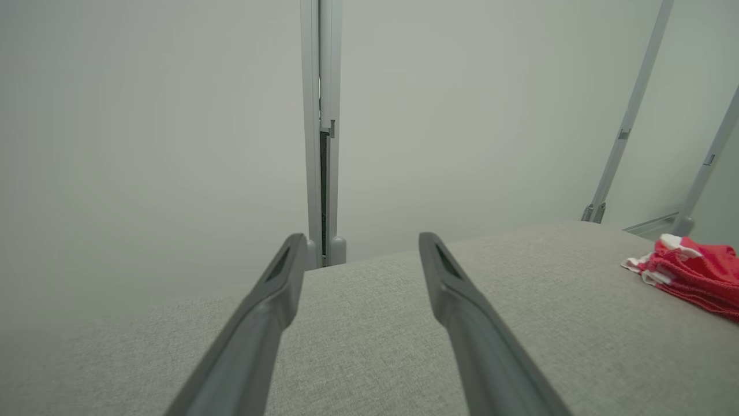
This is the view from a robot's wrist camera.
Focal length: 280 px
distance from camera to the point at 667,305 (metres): 0.295
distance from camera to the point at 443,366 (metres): 0.214
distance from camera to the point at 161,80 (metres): 0.436
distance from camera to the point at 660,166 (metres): 1.095
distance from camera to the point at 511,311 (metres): 0.277
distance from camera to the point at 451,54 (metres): 0.604
